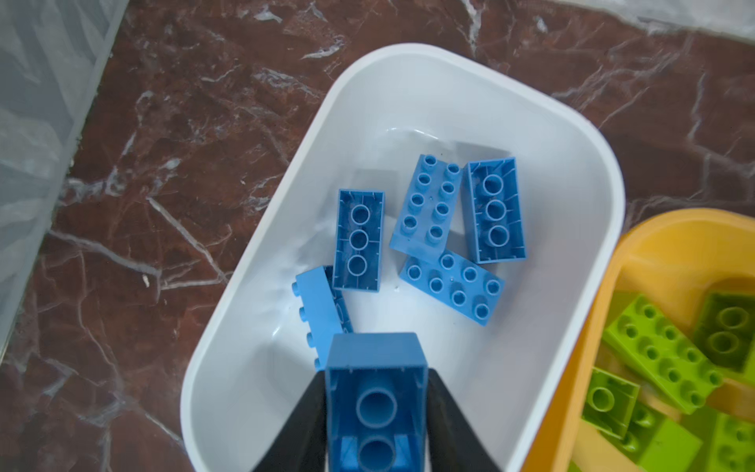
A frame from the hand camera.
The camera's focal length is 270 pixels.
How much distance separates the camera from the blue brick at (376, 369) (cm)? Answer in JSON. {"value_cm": 8.3}
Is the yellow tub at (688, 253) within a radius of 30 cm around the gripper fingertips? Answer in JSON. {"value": true}
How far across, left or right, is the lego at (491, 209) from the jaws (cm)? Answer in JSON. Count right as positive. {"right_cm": 8.1}
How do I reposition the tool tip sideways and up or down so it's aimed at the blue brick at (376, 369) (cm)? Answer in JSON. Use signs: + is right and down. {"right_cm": 0.1, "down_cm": -1.5}
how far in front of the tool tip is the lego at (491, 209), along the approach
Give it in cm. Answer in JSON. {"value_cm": 10.8}
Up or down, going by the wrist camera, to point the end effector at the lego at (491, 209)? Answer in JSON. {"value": "up"}
